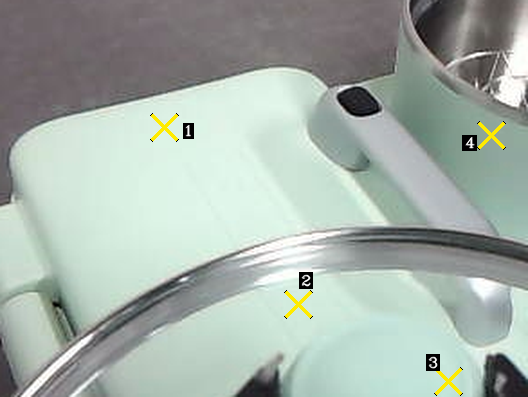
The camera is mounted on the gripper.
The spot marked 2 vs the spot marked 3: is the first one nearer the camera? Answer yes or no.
no
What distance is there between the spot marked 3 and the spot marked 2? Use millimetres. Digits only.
224
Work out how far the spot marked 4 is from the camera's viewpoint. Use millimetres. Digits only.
366
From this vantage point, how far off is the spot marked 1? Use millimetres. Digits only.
417
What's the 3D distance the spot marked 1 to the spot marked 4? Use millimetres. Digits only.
161
